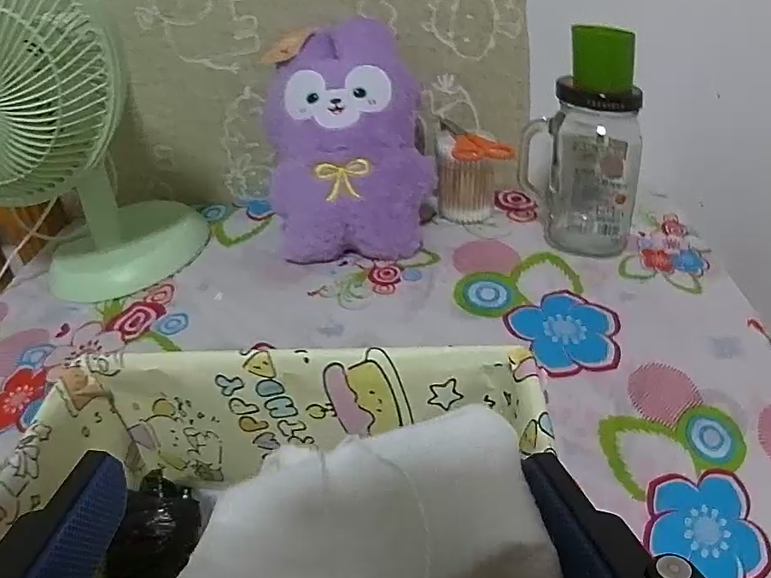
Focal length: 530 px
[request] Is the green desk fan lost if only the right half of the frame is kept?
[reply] yes
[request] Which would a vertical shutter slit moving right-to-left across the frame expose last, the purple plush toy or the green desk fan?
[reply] the green desk fan
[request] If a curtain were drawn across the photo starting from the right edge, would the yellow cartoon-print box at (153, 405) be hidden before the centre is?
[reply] no
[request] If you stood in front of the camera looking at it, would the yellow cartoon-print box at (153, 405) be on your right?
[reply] yes
